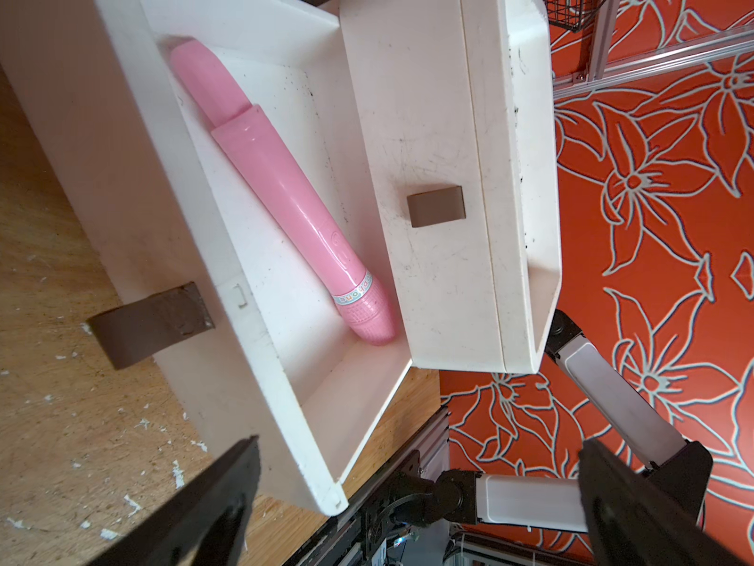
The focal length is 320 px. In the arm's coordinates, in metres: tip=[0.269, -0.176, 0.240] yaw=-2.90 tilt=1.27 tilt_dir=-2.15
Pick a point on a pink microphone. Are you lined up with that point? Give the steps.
Pink microphone: at (285, 191)
Going straight down, the gripper lands at: (49, 409)
Gap right in the image: about 0.044 m
Gap up in the image: about 0.125 m
Image right, in the arm's axes = (cos(yaw), sin(yaw)) = (cos(-2.90), sin(-2.90)) = (-0.971, -0.239)
Image up, in the arm's axes = (-sin(yaw), cos(yaw)) = (0.239, -0.971)
Move = gap right * image right + gap up * image up = 0.044 * (-0.971, -0.239) + 0.125 * (0.239, -0.971) = (-0.013, -0.132) m
Goal = tip + move = (0.269, -0.176) + (-0.013, -0.132) = (0.256, -0.308) m
Distance to move = sqrt((-0.013)^2 + (-0.132)^2) = 0.133 m
Lined up (within 0.02 m)? 0.133 >= 0.02, so no
